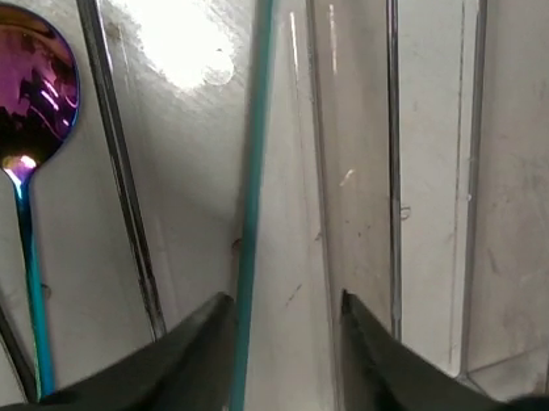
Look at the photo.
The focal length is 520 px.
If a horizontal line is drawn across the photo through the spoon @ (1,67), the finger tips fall below it.
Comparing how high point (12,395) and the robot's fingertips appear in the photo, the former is lower.
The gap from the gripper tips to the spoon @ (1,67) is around 0.101 m.
